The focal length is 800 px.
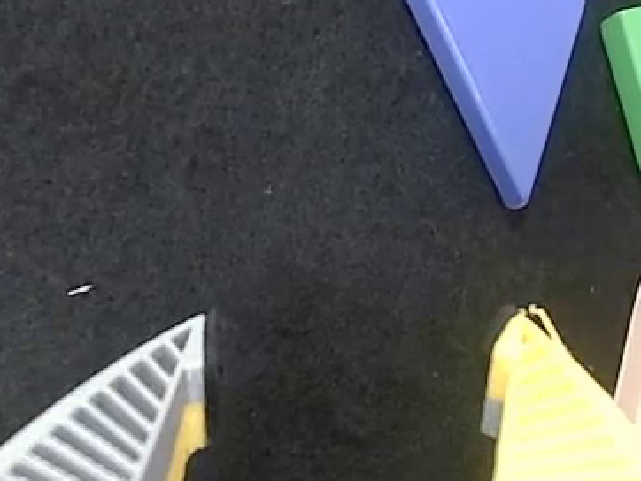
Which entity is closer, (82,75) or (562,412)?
(562,412)

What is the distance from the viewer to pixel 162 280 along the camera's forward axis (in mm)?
150

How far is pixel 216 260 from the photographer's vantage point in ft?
0.50

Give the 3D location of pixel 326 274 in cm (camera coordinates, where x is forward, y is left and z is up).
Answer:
(15.9, -0.1, -0.7)

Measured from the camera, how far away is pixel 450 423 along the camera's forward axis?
16.3 cm

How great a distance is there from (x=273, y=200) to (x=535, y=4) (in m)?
0.07

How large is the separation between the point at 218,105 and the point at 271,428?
0.06 m

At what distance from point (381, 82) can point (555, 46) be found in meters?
0.04

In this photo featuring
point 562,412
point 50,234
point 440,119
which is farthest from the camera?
point 440,119

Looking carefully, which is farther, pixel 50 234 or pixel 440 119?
pixel 440 119

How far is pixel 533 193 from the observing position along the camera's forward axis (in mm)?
174

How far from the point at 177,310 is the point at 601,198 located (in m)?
0.09

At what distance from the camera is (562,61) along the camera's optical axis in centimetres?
17.3

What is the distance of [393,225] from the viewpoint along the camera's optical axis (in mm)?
164

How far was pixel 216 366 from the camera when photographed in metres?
0.15

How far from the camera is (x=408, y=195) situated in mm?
166

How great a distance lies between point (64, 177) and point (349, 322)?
0.06 m

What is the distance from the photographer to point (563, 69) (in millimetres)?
174

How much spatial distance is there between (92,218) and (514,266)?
8.6cm

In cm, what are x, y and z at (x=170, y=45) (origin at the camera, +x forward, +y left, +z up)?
(15.5, 2.9, 3.8)

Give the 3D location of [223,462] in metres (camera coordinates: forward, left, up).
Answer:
(0.150, 0.018, -0.041)

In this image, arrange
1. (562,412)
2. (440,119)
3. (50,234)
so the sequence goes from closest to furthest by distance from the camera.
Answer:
1. (562,412)
2. (50,234)
3. (440,119)
